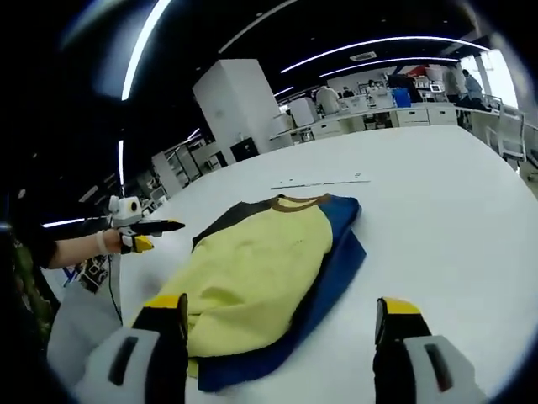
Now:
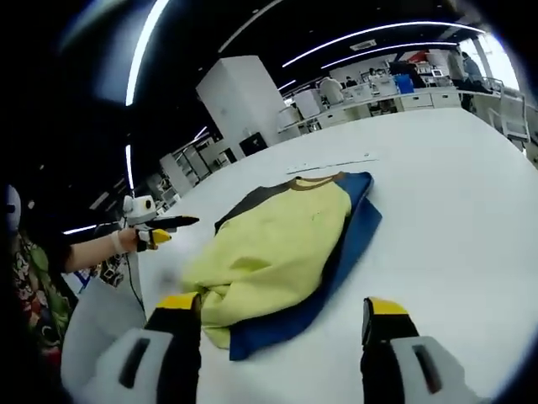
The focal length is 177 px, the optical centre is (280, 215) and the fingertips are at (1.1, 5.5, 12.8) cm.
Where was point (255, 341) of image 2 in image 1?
[223, 377]
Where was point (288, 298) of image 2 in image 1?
[257, 339]
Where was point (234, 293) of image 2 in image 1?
[202, 326]
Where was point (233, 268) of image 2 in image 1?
[204, 297]
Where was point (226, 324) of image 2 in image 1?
[196, 355]
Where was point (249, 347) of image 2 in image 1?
[217, 383]
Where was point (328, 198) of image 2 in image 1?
[309, 225]
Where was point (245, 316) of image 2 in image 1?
[214, 353]
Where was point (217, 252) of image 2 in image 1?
[190, 275]
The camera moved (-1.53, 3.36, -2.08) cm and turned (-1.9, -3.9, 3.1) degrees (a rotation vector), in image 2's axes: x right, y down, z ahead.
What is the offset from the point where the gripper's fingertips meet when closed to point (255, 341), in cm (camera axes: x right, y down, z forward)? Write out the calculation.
Match in image 1: (223, 377)
Lens distortion: too large to triangulate
Depth by eye ≈ 14.8 cm
Right of the camera ≈ -2.5 cm
Down from the camera ≈ 12.9 cm
From the fingertips = (right, down, depth) - fingertips = (-2.5, 12.9, 14.8) - (1.1, 5.5, 12.8) = (-3.6, 7.4, 2.0) cm
Between the fingers? no
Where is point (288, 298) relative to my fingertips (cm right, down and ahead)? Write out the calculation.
Match in image 1: (257, 339)
Lens distortion: too large to triangulate
Depth by eye ≈ 17.3 cm
Right of the camera ≈ 0.9 cm
Down from the camera ≈ 8.8 cm
From the fingertips = (right, down, depth) - fingertips = (0.9, 8.8, 17.3) - (1.1, 5.5, 12.8) = (-0.2, 3.3, 4.5) cm
Between the fingers? no
